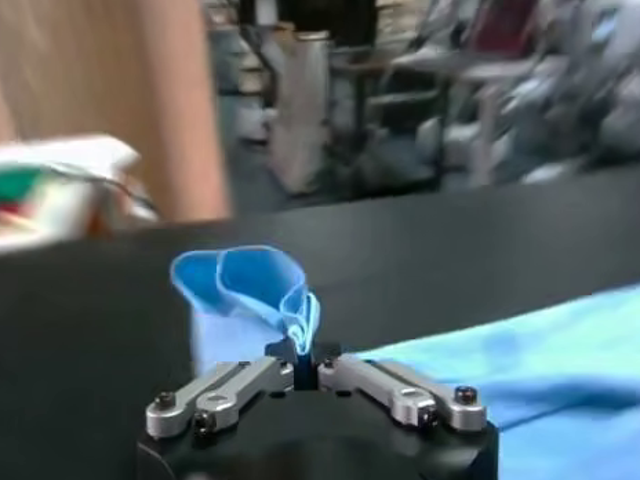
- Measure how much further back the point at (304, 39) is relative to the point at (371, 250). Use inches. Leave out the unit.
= 71.9
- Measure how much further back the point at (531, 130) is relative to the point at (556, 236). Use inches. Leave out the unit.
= 113.0
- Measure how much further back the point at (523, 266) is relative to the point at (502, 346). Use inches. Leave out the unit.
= 4.9
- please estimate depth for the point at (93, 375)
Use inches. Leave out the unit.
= 14.1
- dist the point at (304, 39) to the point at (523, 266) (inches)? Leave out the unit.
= 85.4
